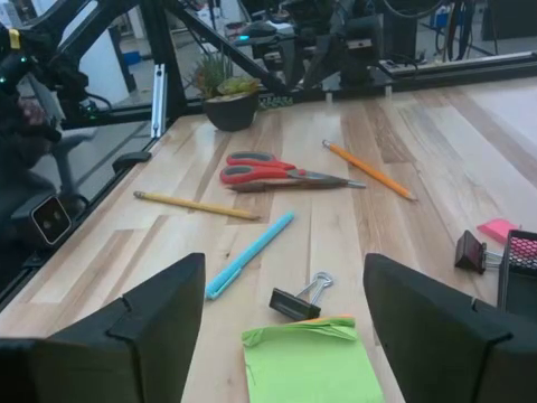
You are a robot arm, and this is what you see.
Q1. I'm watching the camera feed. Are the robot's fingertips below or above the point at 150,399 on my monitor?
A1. Above

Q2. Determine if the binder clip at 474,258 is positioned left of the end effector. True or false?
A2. False

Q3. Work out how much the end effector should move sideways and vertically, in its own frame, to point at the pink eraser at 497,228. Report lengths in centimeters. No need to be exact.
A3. Right: 20 centimeters, down: 7 centimeters

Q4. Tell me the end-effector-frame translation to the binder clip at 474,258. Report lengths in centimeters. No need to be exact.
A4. Right: 16 centimeters, down: 8 centimeters, forward: 15 centimeters

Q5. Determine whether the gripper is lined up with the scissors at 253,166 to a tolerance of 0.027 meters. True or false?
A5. False

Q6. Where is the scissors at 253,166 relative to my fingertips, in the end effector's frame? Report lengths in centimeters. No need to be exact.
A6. Left: 1 centimeter, down: 7 centimeters, forward: 37 centimeters

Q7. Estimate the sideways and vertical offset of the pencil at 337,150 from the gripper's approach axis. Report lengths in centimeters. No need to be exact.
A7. Right: 11 centimeters, down: 5 centimeters

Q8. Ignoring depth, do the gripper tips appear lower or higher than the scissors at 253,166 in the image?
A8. Lower

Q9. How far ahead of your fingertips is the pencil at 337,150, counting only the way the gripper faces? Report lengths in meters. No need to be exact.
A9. Roughly 0.39 meters

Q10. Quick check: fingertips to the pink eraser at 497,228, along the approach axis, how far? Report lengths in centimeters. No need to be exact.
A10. Roughly 18 centimeters

